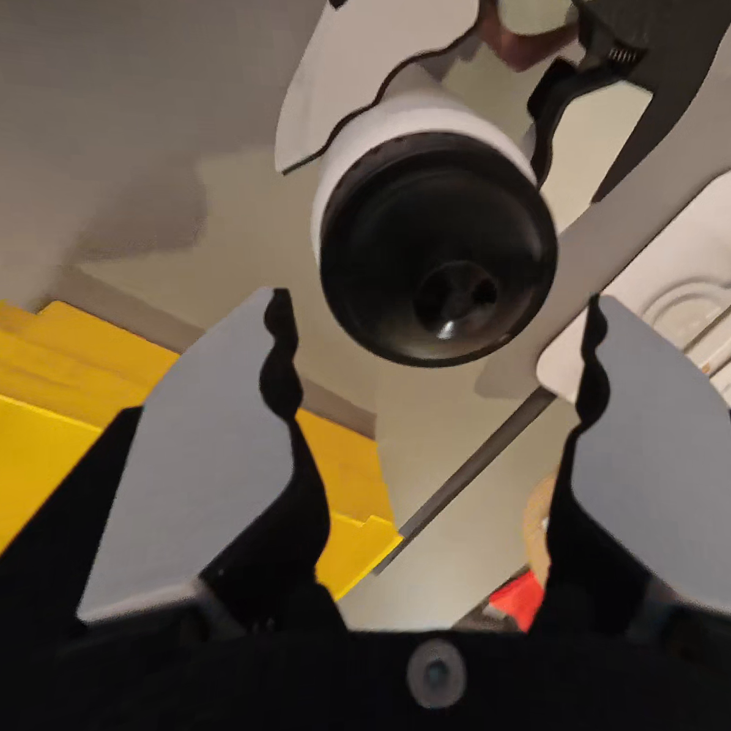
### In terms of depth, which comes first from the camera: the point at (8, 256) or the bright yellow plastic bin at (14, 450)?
Measured from the camera, the closer of the point at (8, 256) and the bright yellow plastic bin at (14, 450) is the point at (8, 256).

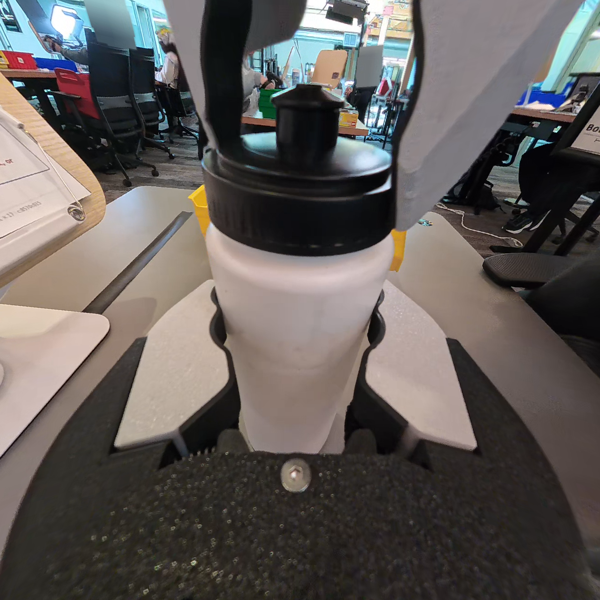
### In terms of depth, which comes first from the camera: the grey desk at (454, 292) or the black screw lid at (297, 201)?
Measured from the camera, the closer of the grey desk at (454, 292) and the black screw lid at (297, 201) is the black screw lid.

